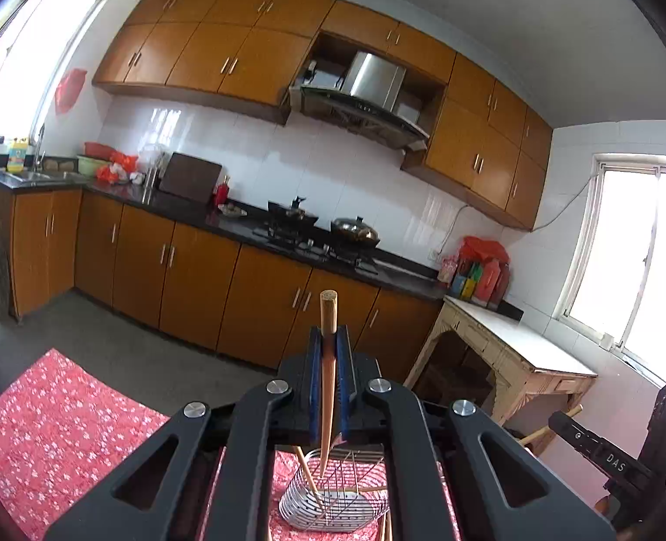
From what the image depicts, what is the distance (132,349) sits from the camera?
1.109 m

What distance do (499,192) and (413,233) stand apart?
0.716m

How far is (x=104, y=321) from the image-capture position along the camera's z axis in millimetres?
1151

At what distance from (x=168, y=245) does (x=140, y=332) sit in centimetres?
58.5

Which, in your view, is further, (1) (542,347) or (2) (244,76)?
(2) (244,76)

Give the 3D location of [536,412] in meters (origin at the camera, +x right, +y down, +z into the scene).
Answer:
(1.257, 0.880, 1.122)

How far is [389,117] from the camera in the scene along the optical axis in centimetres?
128.6

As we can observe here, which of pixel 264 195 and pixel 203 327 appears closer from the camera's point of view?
pixel 203 327

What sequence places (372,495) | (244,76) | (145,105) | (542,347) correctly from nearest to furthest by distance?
(372,495), (542,347), (244,76), (145,105)

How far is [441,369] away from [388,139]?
143.7 cm

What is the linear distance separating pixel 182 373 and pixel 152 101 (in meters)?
1.951

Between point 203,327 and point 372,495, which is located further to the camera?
point 203,327

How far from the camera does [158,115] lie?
1.458 meters

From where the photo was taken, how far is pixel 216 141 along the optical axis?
158.9cm

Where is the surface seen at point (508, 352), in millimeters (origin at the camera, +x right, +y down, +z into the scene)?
(680, 320, 847)

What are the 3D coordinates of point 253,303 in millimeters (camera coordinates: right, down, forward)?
(-409, 170, 1331)

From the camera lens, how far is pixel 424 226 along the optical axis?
75.75 inches

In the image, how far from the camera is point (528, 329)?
135.4 cm

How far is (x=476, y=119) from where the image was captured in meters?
1.398

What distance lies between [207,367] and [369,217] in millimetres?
1425

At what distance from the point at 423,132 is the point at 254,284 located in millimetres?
1236

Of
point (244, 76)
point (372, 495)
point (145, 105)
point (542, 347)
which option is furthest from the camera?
point (145, 105)

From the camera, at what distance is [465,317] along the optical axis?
47.20 inches
